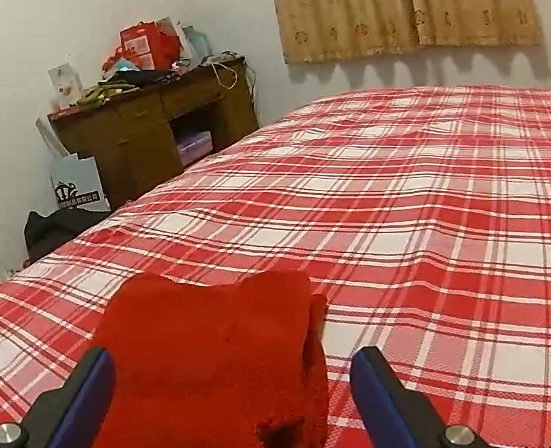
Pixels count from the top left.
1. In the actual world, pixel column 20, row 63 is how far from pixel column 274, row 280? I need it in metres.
2.1 metres
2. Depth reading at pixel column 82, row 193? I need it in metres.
2.0 metres
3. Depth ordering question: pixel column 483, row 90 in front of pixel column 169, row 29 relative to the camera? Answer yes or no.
yes
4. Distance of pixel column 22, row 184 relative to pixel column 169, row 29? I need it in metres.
1.3 metres
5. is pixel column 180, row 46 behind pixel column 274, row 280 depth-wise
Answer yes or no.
yes
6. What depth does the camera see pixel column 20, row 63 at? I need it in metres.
1.7 metres
